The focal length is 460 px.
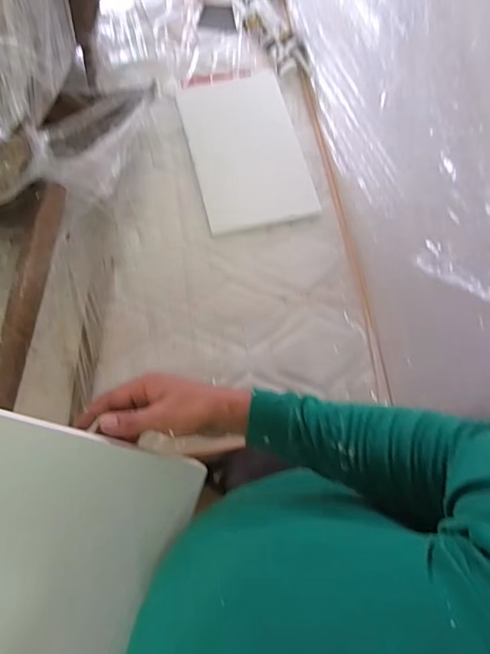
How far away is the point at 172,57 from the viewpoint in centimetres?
111.1

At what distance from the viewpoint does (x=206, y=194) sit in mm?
1045

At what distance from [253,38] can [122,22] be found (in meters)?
0.366

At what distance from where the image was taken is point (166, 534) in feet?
1.705

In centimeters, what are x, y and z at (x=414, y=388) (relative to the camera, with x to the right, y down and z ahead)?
(31.4, 10.1, 97.8)

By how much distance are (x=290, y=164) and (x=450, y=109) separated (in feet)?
1.562

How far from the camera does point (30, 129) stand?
46.7 centimetres

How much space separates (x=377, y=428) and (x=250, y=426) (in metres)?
0.115

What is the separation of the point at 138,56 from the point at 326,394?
38.12 inches

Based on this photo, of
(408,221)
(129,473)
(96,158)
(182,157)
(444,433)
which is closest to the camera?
(444,433)

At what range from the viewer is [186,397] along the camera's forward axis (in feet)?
1.544

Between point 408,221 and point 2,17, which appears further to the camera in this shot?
point 408,221

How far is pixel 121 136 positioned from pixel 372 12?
0.520 metres

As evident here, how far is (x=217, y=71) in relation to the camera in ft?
3.656

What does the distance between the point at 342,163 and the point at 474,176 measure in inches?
18.87

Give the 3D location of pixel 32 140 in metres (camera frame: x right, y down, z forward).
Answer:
(-0.245, -0.217, 0.467)

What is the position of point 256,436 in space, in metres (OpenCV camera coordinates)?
(0.005, 0.100, 0.481)

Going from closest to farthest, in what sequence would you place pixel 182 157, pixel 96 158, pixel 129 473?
pixel 129 473 < pixel 96 158 < pixel 182 157

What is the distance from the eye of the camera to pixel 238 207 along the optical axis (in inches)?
41.51

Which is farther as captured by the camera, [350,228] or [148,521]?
[350,228]

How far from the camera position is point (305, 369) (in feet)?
3.401

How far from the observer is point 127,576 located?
49.3cm
